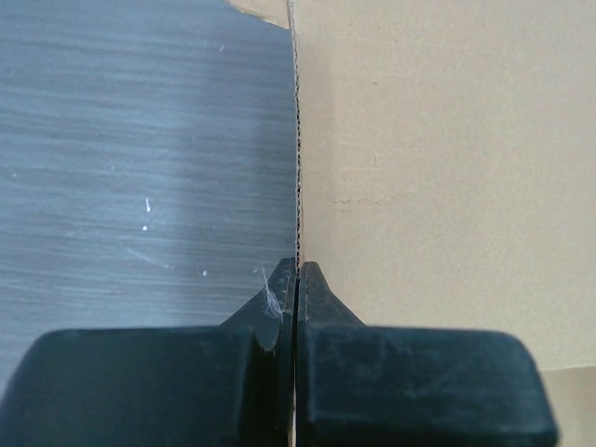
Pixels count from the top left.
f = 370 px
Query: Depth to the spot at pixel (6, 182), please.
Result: About 10.4 inches from the camera.
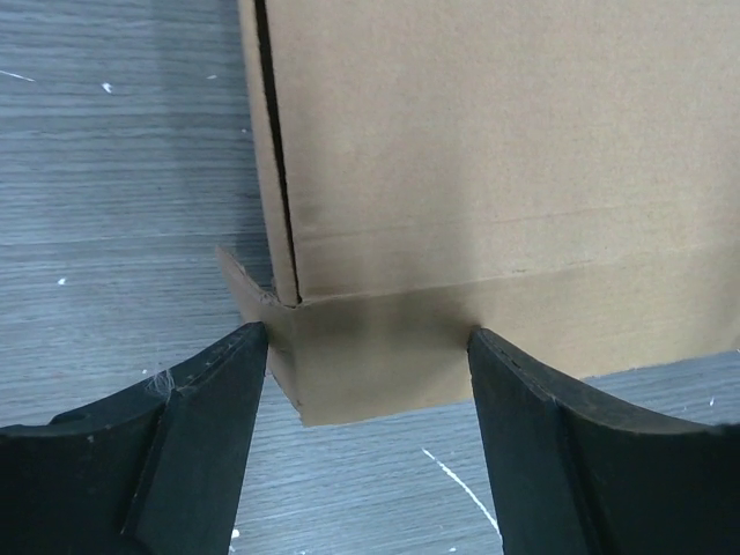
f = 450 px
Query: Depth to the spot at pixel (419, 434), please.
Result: About 8.4 inches from the camera.
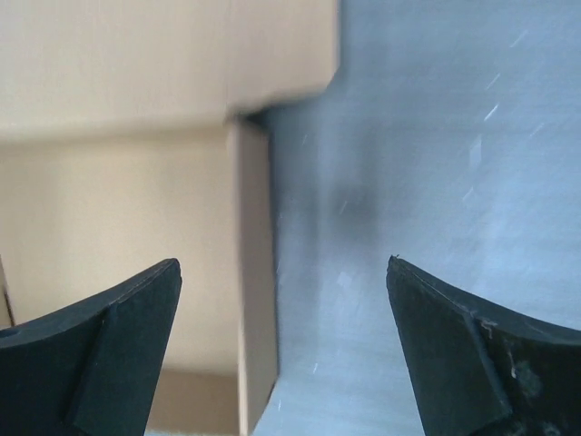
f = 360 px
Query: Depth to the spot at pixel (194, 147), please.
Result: About 10.2 inches from the camera.
